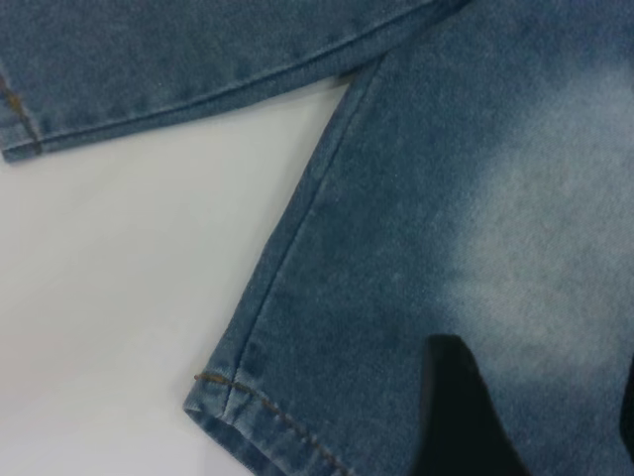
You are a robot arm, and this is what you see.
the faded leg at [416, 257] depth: 267 millimeters
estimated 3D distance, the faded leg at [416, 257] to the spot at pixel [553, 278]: 60 millimeters
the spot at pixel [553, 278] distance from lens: 268 millimeters
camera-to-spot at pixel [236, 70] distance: 278 millimeters
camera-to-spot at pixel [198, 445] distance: 258 millimeters
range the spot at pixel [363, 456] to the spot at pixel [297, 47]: 183 millimeters
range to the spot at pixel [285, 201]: 276 millimeters
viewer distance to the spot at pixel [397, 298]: 265 millimeters
